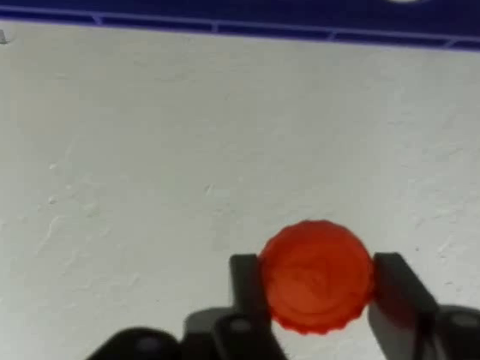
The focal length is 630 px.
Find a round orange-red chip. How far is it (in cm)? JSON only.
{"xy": [315, 258], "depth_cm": 15.9}
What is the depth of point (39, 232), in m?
0.328
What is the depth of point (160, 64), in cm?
33.2
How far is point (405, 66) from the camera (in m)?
0.351
